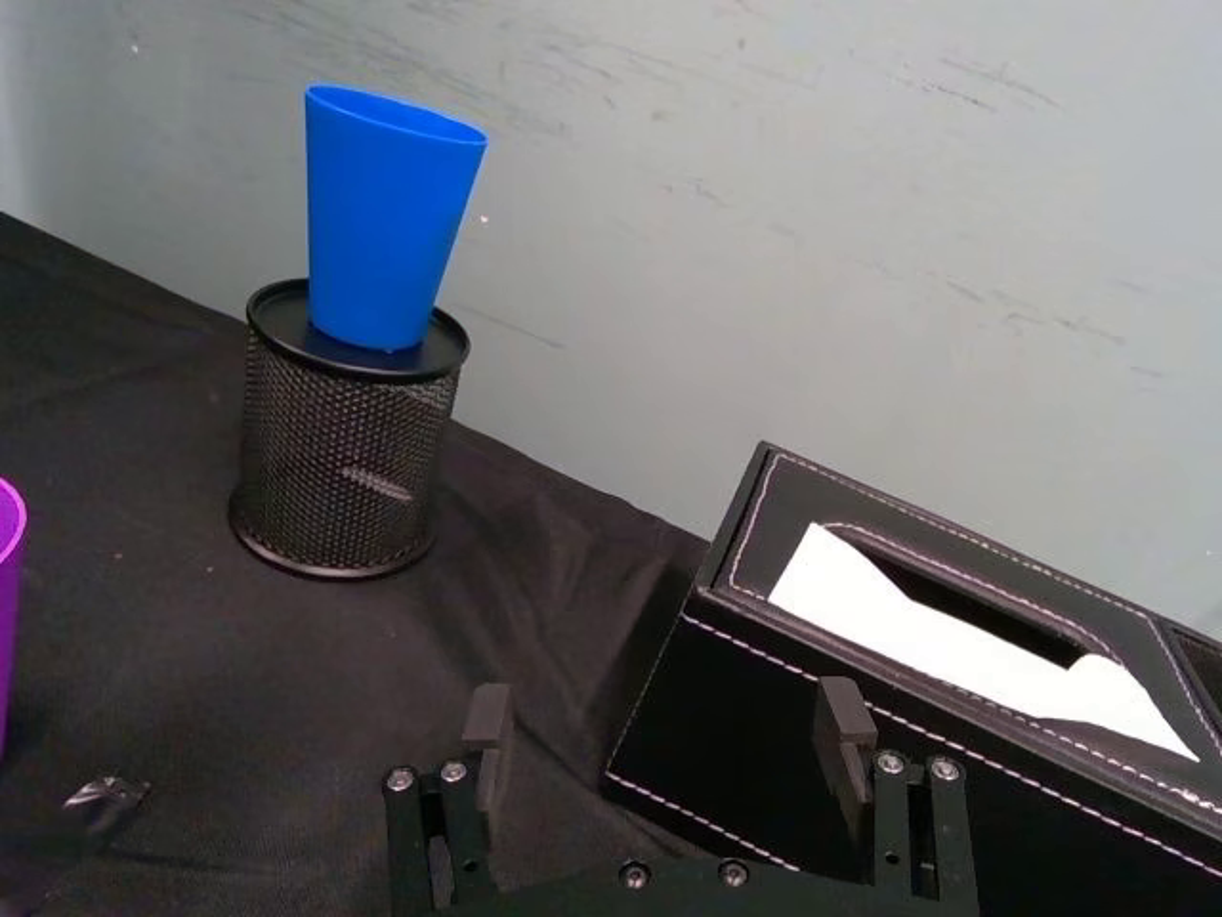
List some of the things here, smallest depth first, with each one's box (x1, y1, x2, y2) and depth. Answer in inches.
1. black leather tissue box: [605, 443, 1222, 917]; 9.2 in
2. white tissue: [769, 525, 1199, 762]; 9.4 in
3. blue plastic cup: [306, 86, 487, 352]; 9.6 in
4. black mesh pen holder: [229, 281, 470, 579]; 10.8 in

